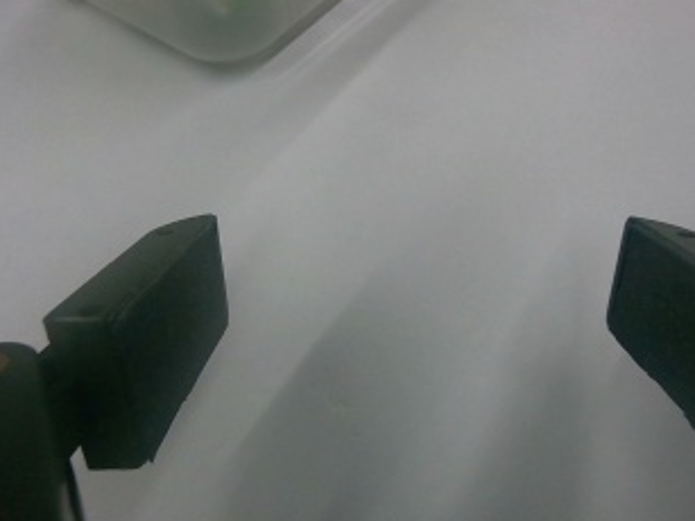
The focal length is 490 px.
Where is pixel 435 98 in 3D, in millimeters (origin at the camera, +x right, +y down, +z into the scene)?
(29, -53, 159)

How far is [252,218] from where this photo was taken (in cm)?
14.4

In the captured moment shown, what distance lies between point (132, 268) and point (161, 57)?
0.442ft

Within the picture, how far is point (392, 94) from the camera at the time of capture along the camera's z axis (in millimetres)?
163

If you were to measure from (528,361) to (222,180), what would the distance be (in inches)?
4.03

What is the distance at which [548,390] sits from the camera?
0.109m

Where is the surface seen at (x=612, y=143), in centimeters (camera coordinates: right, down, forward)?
(8.0, -3.5, 14.1)

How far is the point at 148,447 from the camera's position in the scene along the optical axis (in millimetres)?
76

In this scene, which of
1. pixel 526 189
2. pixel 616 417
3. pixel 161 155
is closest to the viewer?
pixel 616 417

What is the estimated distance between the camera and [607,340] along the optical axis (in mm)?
113

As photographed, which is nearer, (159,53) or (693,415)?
(693,415)

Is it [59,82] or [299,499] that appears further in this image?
[59,82]

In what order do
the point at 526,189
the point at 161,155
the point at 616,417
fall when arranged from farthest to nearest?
the point at 161,155
the point at 526,189
the point at 616,417

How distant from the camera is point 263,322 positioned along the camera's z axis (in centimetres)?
12.7

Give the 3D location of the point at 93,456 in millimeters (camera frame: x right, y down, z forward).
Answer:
(-37, 29, 74)

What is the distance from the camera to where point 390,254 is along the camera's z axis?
132mm

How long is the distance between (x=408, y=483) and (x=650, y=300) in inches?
2.40

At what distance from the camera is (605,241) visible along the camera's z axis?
12.6 centimetres

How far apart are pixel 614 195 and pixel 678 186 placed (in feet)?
0.060

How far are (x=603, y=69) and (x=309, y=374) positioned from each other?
0.450 feet

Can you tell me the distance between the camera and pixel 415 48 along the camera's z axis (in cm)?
17.3

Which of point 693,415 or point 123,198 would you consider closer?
point 693,415

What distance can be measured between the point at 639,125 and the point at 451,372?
99 millimetres
